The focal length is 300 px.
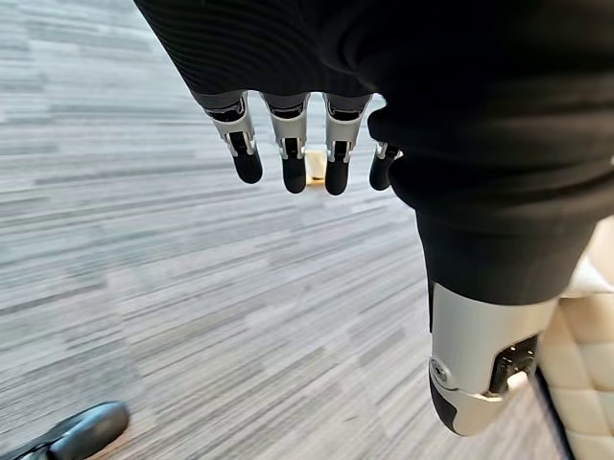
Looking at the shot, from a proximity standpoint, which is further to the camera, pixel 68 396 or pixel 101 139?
pixel 101 139

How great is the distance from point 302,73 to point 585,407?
1.568 m

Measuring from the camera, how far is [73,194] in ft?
1.775

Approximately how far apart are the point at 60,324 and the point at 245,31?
0.591 m

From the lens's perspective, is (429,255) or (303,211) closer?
(429,255)

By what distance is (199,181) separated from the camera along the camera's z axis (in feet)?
2.216

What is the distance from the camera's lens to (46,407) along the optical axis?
1.454 feet

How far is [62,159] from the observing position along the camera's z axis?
546 mm

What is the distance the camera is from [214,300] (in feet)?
2.035

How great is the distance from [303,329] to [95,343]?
1.334 feet

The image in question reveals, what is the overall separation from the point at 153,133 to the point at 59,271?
0.329 metres

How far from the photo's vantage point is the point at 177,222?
625 millimetres

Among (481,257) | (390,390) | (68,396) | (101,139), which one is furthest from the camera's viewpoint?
(390,390)

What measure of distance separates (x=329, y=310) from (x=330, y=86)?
72.6cm

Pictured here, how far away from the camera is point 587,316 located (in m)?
1.032

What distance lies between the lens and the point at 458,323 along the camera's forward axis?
2.66 inches

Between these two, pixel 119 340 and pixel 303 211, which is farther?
pixel 303 211

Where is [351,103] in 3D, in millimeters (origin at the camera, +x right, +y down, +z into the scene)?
(15, -55, 116)

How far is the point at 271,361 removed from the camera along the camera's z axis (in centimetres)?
65.1

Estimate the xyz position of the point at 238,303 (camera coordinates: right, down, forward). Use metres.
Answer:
(-0.161, 0.121, 0.647)

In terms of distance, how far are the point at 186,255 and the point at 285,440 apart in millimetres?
432

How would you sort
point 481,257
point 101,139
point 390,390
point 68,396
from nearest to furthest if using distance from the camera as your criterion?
point 481,257 < point 68,396 < point 101,139 < point 390,390

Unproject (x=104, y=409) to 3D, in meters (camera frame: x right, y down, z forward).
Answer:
(-0.324, 0.252, 0.467)
